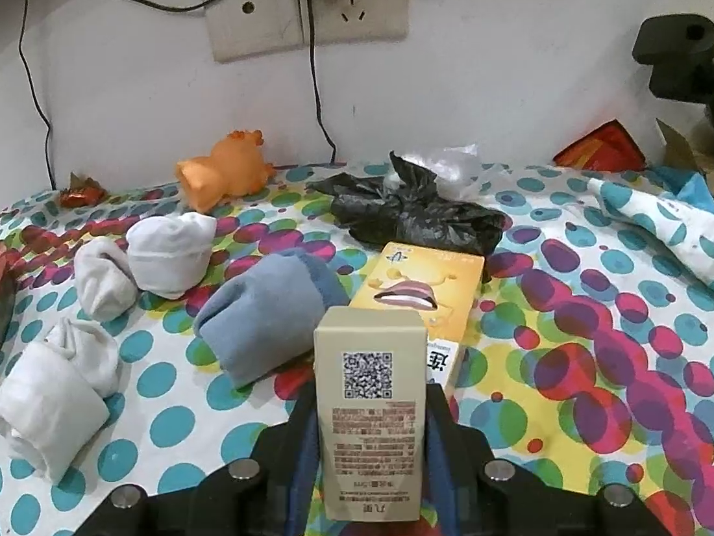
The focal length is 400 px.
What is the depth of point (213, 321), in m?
0.156
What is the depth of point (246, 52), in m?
0.290
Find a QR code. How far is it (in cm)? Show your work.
Pixel: (368, 372)
Edge pixels: (343, 375), (392, 375)
Apparent span = 392 - 343 = 49 px
True span ~ 1.3 cm
Depth = focal length * true span / apparent span = 400 * 1.3 / 49 = 10.6 cm
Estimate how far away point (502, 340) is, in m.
0.185
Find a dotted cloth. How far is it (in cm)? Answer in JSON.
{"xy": [627, 352], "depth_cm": 16.8}
